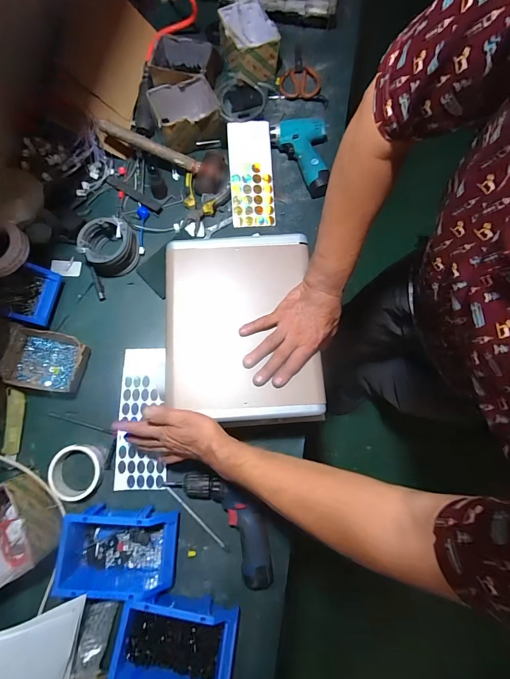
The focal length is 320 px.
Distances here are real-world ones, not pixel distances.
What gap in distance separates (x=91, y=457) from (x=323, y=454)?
3.062 ft

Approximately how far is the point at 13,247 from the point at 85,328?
19.8 cm

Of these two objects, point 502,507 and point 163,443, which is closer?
point 502,507

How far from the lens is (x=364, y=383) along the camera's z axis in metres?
1.234

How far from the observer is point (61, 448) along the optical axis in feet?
1.976

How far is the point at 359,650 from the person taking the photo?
137.2 cm

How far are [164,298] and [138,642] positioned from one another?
605mm

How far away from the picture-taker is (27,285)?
64.4 centimetres

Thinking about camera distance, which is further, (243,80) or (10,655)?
(243,80)

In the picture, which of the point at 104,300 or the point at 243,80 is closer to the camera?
the point at 104,300

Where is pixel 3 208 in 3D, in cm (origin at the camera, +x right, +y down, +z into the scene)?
(-54.6, -28.5, 62.6)

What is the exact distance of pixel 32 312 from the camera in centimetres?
63.1

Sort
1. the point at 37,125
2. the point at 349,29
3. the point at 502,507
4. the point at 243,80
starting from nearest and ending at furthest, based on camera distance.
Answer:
the point at 502,507
the point at 37,125
the point at 243,80
the point at 349,29

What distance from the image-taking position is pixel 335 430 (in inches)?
53.04

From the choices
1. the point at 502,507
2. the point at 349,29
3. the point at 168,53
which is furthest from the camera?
the point at 349,29

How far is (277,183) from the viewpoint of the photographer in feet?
2.468

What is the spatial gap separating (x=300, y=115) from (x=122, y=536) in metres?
1.017

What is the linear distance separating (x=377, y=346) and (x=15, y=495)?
36.64 inches

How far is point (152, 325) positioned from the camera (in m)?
0.689

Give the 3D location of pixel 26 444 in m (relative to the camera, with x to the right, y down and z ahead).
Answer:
(-0.442, 0.196, 0.595)

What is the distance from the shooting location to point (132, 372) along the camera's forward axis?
2.108 feet

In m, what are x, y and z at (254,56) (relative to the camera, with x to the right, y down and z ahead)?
(-0.008, -0.696, 0.734)

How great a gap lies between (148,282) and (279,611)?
2.239 feet
